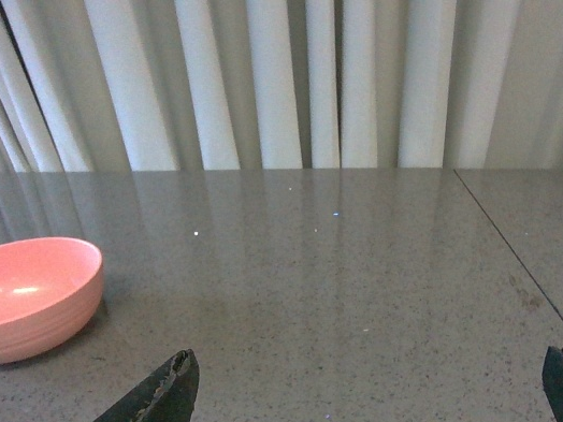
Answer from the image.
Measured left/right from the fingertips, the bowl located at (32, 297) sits 26.4cm left.
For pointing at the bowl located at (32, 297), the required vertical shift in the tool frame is down.
